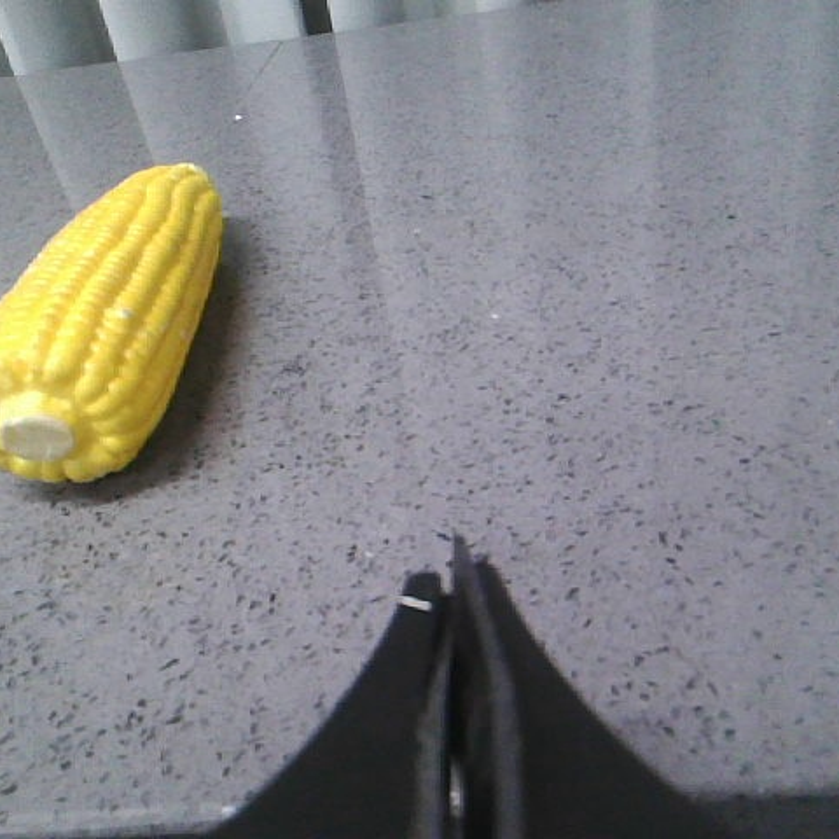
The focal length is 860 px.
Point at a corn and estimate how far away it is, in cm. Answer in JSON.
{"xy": [70, 366], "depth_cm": 20.9}
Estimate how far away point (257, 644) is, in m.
0.180
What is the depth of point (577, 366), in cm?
24.9
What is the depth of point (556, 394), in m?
0.239
